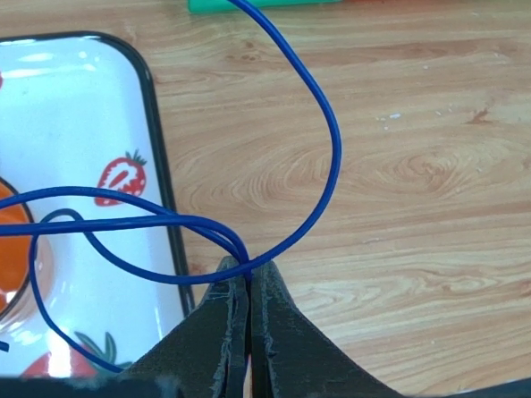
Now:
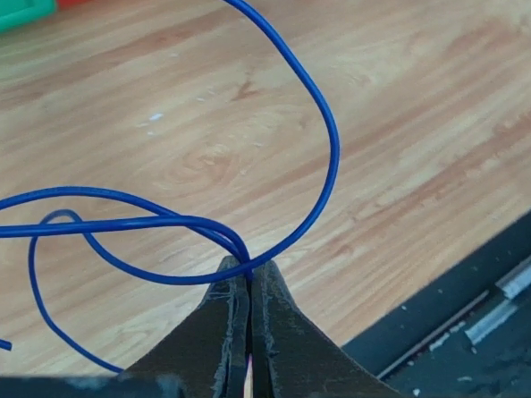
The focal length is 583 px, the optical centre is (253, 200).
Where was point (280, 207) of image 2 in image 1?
[483, 232]
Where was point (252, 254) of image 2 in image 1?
[445, 266]
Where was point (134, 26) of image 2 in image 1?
[398, 32]
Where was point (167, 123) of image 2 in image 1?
[403, 124]
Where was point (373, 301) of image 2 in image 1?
out of view
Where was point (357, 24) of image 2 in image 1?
out of view
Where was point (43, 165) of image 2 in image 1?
[290, 125]
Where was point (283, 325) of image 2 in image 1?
on the gripper
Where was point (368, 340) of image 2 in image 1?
out of view
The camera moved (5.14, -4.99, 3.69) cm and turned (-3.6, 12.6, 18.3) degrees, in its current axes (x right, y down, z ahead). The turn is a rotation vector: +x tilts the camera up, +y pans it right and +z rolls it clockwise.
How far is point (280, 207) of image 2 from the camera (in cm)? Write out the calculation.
Match in image 1: (483, 232)
Lens distortion: small
With the camera's turn undone = (483, 232) rotated by (3.6, -12.6, -18.3) degrees = (340, 145)
Disparity in y = 145 - 207 = -62 px
Pixels from centre = 145 - 200 = -55 px
Depth = (focal length · move down - pixels from centre · move ahead) / disparity = (583 · (-4.99) - (-55) · 3.69) / (-62) = (-2909.17 - (-202.95)) / (-62) = -2706.22 / (-62) = 43.6 cm
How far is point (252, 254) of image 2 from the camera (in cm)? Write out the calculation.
Match in image 1: (445, 266)
Lens distortion: small
With the camera's turn undone = (445, 266) rotated by (3.6, -12.6, -18.3) degrees = (317, 187)
Disparity in y = 187 - 254 = -67 px
Pixels from centre = 187 - 200 = -13 px
Depth = (focal length · move down - pixels from centre · move ahead) / disparity = (583 · (-4.99) - (-13) · 3.69) / (-67) = (-2909.17 - (-47.97)) / (-67) = -2861.2 / (-67) = 42.7 cm
